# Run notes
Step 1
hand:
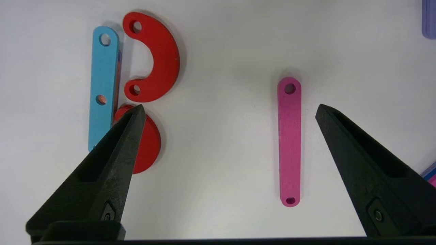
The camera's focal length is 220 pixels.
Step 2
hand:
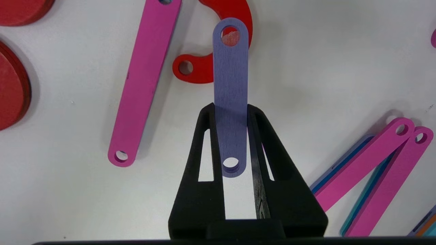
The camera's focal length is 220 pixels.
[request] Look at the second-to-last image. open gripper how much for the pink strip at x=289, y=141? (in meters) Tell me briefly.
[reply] Looks like 0.020 m.
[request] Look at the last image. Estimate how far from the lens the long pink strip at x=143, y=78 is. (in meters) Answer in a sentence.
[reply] That's 0.146 m.
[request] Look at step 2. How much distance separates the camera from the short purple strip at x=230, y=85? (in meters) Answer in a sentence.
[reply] Its depth is about 0.118 m.
